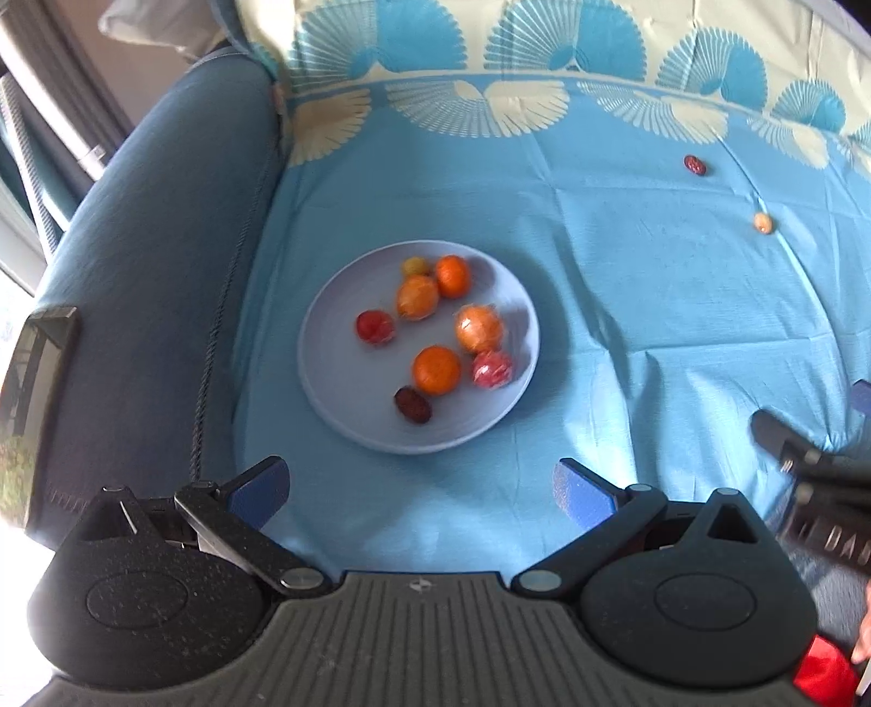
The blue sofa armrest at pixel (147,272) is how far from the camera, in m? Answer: 0.26 m
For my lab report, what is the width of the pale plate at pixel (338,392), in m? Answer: 0.20 m
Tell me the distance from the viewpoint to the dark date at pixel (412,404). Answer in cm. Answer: 30 cm
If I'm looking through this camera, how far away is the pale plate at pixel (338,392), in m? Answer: 0.32 m
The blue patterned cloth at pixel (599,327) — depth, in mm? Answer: 325 mm
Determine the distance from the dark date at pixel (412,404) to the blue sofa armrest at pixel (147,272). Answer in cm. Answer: 24 cm
